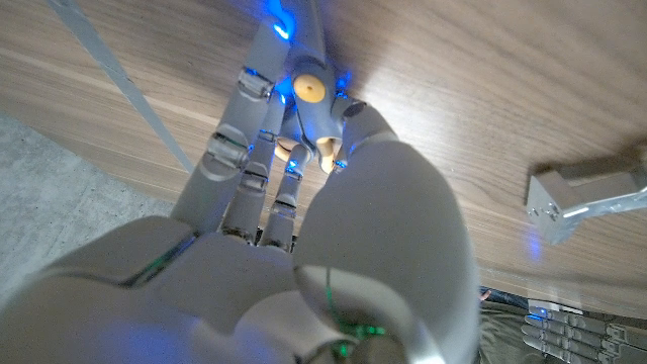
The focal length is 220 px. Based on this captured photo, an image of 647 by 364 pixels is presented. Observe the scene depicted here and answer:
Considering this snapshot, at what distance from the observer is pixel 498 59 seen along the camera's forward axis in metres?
0.073

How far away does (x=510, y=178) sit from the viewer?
11.9 centimetres

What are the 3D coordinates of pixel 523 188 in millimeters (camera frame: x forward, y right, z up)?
(124, 113, -1)

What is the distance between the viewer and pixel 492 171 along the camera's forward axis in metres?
0.117

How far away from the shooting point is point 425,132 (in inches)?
4.13

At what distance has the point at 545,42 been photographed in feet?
0.221

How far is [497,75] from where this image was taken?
0.077m

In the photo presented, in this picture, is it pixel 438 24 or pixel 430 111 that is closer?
pixel 438 24

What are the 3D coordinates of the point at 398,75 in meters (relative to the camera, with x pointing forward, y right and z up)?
(0.084, 0.030, 0.039)

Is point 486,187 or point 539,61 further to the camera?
point 486,187

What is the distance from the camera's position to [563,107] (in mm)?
83

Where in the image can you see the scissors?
(307, 90)

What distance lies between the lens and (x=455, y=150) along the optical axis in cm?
10.9

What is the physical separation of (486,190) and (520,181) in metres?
0.015

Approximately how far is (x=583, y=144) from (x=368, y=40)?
0.100 m

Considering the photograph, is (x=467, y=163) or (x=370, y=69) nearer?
(x=370, y=69)
